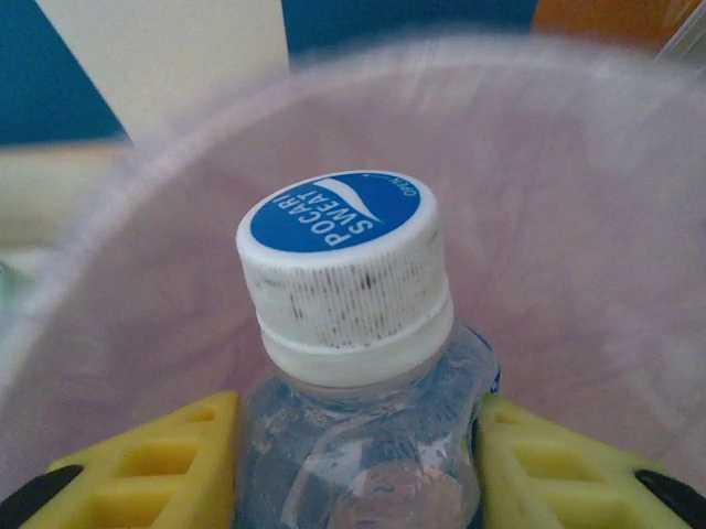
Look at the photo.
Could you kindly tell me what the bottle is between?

The two gripper fingers

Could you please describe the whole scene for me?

A clear plastic bottle with a white screw cap is held between two yellow gripper fingers. Behind it is a large, pale pinkish, rounded surface with a curved rim. Blue, cream and orange-brown areas can be seen blurred in the background.

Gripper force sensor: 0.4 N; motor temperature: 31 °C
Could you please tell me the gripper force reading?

0.4 N

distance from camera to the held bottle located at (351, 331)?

about 6.8 cm

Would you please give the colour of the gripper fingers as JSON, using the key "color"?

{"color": "yellow"}

